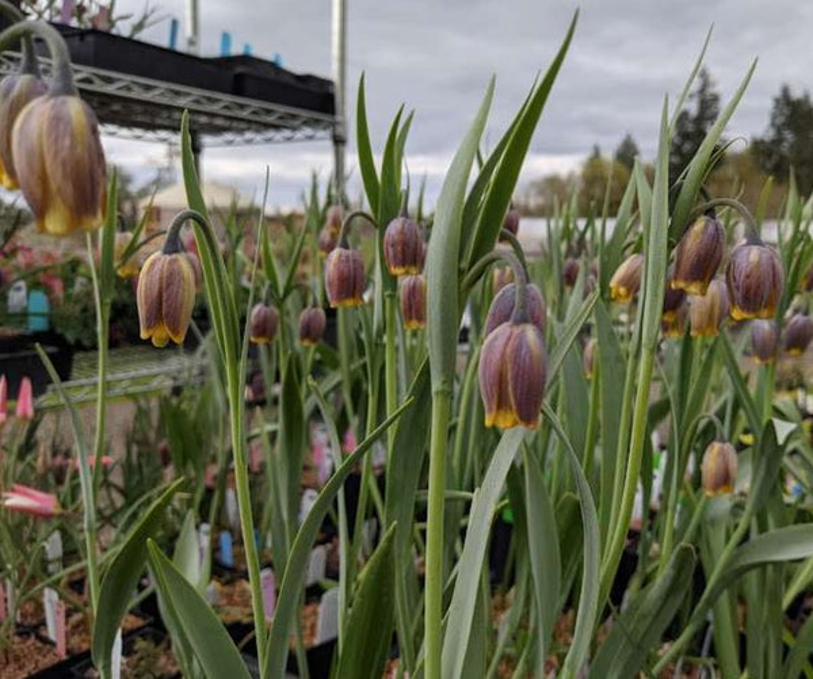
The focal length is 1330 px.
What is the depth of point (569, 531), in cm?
106.6
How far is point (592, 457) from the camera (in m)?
1.079
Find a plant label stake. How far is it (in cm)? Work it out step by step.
Pixel: (328, 617)
Opposite edges: (323, 643), (334, 587)
Size in the image = √((334 - 323)² + (643 - 587)²) = 57 px
Actual size ≈ 5.3 cm
Depth = focal length · actual size / size in the image = 1330 · 5.3 / 57 = 123.7 cm
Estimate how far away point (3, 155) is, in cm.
73.9
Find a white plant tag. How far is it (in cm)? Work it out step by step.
Pixel: (50, 611)
Opposite edges: (49, 587), (54, 643)
Size in the image = √((54 - 49)² + (643 - 587)²) = 56 px
Actual size ≈ 5.3 cm
Depth = focal length · actual size / size in the image = 1330 · 5.3 / 56 = 125.9 cm
